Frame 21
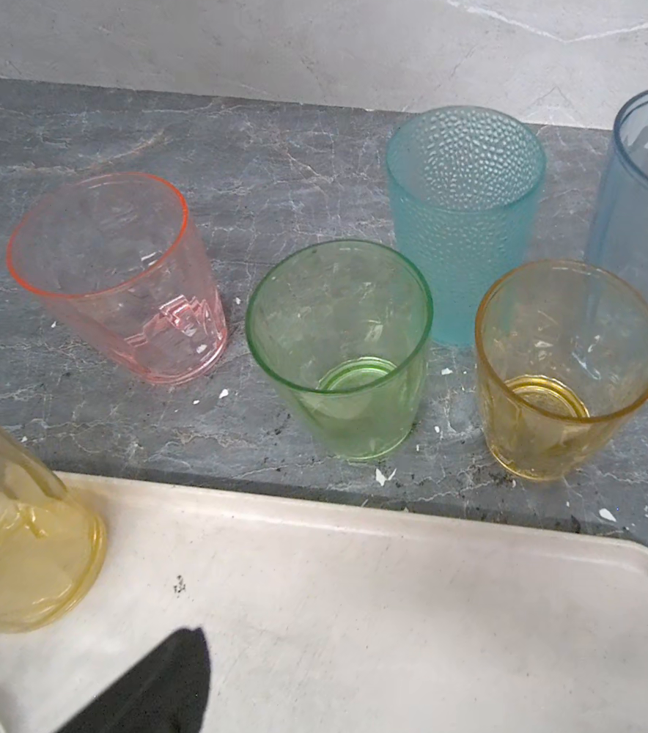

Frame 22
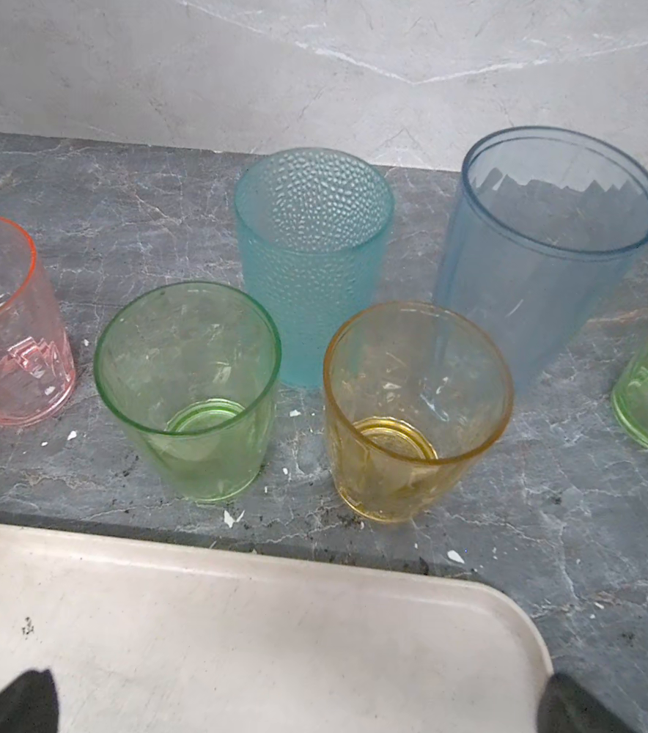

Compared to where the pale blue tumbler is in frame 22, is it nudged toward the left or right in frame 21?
right
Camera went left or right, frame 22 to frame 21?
left
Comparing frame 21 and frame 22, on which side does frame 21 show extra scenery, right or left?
left
